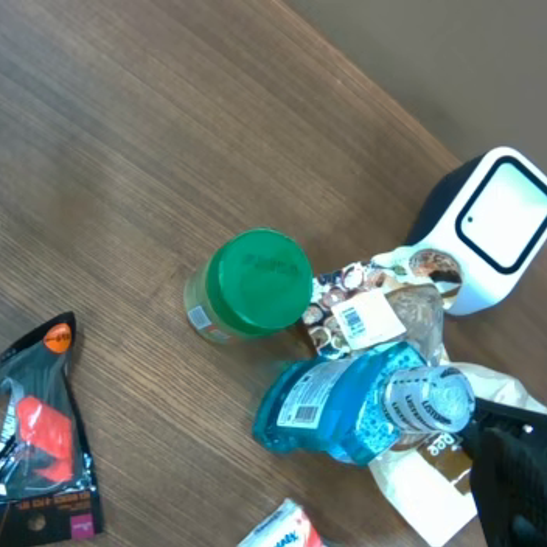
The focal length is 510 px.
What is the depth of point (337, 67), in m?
0.496
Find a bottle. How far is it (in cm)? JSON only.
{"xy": [342, 404], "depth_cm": 27.9}
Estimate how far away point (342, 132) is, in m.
0.479
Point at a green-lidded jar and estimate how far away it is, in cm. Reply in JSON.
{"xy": [246, 294], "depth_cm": 31.1}
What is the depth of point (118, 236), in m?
0.380
